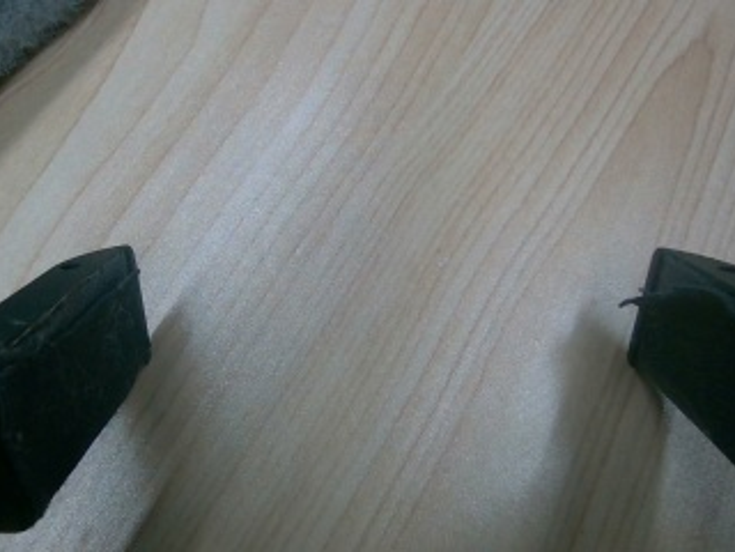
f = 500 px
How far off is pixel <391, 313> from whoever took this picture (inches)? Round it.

4

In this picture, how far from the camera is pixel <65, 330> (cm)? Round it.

6

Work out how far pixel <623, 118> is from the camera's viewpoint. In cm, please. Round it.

12

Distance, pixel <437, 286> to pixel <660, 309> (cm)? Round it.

4

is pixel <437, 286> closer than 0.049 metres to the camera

No.

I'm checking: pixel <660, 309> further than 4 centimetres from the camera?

Yes.

